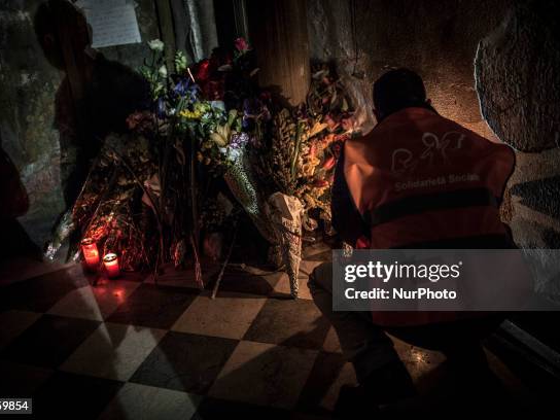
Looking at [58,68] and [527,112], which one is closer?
[527,112]

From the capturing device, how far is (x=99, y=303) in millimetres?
3865

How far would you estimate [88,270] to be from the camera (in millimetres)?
4444

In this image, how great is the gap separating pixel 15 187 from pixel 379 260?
14.3 ft

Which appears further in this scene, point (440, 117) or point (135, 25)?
point (135, 25)

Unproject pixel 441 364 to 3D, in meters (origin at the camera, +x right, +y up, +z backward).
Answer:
(1.00, -0.97, -2.84)

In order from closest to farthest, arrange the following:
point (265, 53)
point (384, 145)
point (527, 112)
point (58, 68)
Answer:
point (384, 145) → point (527, 112) → point (265, 53) → point (58, 68)

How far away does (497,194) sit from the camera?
6.82ft

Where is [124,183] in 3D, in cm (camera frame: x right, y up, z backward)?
(-154, 26, -445)

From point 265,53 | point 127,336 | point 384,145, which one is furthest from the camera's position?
point 265,53

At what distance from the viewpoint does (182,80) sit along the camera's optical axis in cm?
448

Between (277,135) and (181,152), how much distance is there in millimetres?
945

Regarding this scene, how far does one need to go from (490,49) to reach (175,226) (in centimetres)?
302

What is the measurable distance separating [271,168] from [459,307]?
2171 mm

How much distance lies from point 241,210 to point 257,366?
1.85m

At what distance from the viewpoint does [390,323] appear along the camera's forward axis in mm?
2097

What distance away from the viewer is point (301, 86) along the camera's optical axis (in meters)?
4.23

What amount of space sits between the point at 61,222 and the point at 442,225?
4.18 meters

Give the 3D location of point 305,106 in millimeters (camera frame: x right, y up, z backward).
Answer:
(233, 958, -4198)

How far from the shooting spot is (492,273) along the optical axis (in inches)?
80.9

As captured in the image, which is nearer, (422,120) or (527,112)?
(422,120)

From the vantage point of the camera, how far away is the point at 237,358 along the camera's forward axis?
9.96ft

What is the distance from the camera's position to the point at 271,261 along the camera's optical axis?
4.20m
